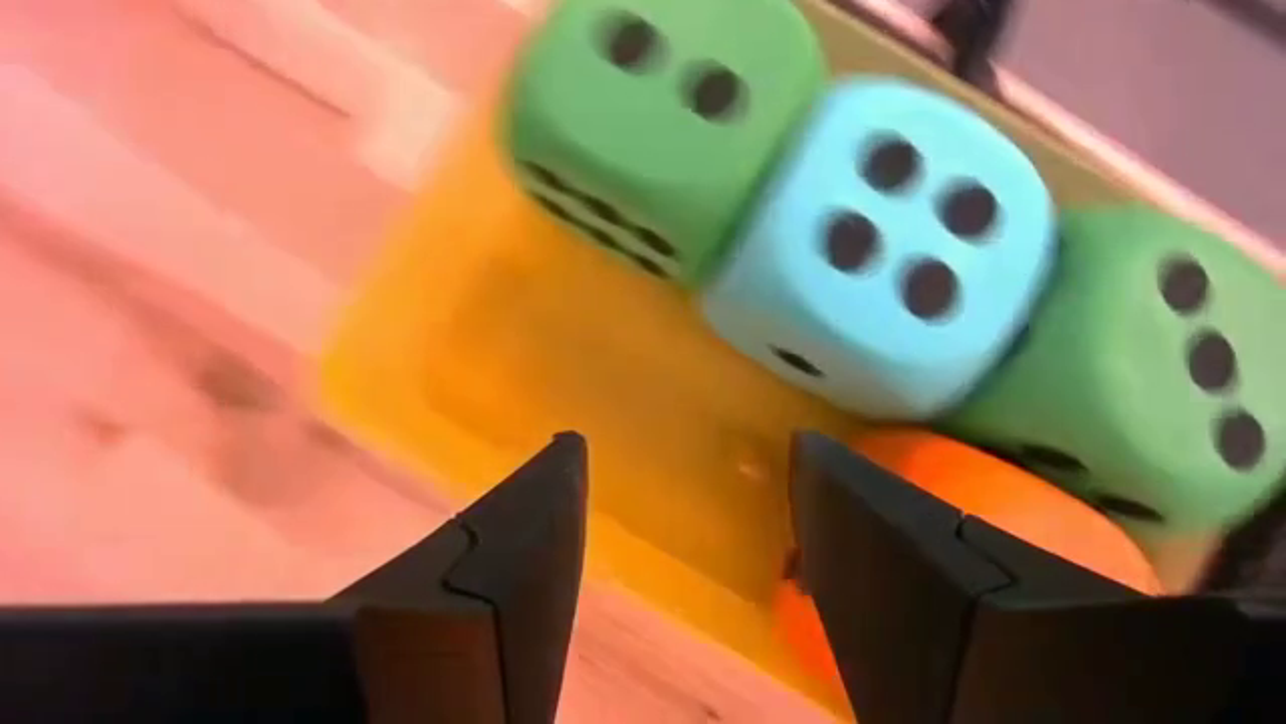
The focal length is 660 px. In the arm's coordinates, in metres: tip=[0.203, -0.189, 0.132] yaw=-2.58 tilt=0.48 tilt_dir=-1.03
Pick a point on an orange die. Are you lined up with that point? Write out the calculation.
Orange die: pixel (1017, 503)
Where the gripper would land: (663, 453)
Error right in the image ≈ 0.093 m
Error up in the image ≈ -0.011 m
Image right, in the arm's axes = (cos(yaw), sin(yaw)) = (cos(-2.58), sin(-2.58)) = (-0.846, -0.533)
Image up, in the arm's axes = (-sin(yaw), cos(yaw)) = (0.533, -0.846)
Move = error right × image right + error up × image up = 0.093 × (-0.846, -0.533) + (-0.011) × (0.533, -0.846) = (-0.085, -0.040) m
Target = tip + move = (0.203, -0.189) + (-0.085, -0.040) = (0.118, -0.229) m
Distance to move = √((-0.085)² + (-0.040)²) = 0.094 m
Lined up (within 0.02 m)? 0.094 ≥ 0.02, so no
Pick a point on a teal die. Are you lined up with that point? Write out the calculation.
Teal die: pixel (897, 240)
Where the gripper would land: (663, 453)
Error right in the image ≈ 0.060 m
Error up in the image ≈ 0.059 m
Image right, in the arm's axes = (cos(yaw), sin(yaw)) = (cos(-2.58), sin(-2.58)) = (-0.846, -0.533)
Image up, in the arm's axes = (-sin(yaw), cos(yaw)) = (0.533, -0.846)
Move = error right × image right + error up × image up = 0.060 × (-0.846, -0.533) + 0.059 × (0.533, -0.846) = (-0.019, -0.082) m
Target = tip + move = (0.203, -0.189) + (-0.019, -0.082) = (0.184, -0.271) m
Distance to move = √((-0.019)² + (-0.082)²) = 0.084 m
Lined up (within 0.02 m)? 0.084 ≥ 0.02, so no
